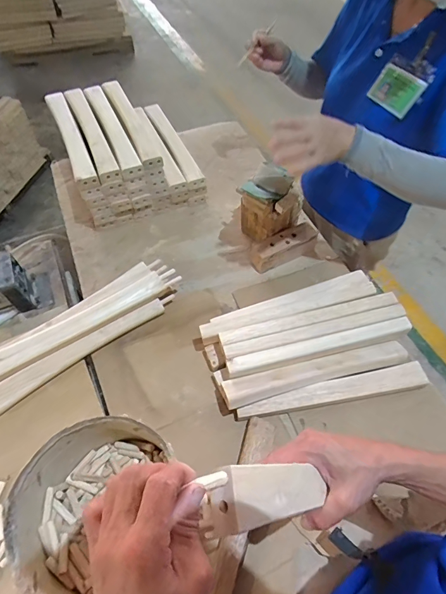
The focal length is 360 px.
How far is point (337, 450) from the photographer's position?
1.258 feet

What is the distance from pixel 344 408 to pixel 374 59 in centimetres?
66.5

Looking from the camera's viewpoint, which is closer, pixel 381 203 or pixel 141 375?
pixel 141 375

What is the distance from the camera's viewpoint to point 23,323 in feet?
2.487

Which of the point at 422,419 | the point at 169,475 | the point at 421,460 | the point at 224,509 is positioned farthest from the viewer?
the point at 422,419

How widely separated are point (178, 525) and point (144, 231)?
29.77 inches

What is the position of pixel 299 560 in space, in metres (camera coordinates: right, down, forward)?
(0.122, 0.420, 0.562)

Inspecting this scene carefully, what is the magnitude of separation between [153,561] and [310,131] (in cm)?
58.0

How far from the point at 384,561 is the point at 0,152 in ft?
6.810

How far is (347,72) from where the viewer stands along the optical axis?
71.8 cm

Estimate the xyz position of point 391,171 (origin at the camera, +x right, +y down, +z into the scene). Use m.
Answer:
(0.275, -0.205, 0.591)

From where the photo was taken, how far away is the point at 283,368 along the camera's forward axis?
0.667 m

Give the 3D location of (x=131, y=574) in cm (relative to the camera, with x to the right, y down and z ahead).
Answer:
(-5.5, 16.7, 21.3)

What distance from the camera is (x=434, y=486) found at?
0.376m

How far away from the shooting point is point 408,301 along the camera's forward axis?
63.87 inches

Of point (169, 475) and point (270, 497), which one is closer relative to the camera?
point (169, 475)

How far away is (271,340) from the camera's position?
0.678 metres

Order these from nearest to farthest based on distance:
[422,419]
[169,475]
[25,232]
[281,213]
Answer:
[169,475] → [422,419] → [281,213] → [25,232]

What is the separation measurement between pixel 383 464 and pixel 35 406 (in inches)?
24.70

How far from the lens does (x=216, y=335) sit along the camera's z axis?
2.234 feet

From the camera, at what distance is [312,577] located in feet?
1.785

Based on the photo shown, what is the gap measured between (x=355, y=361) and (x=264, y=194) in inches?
15.08

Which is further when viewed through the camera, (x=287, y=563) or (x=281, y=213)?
(x=281, y=213)
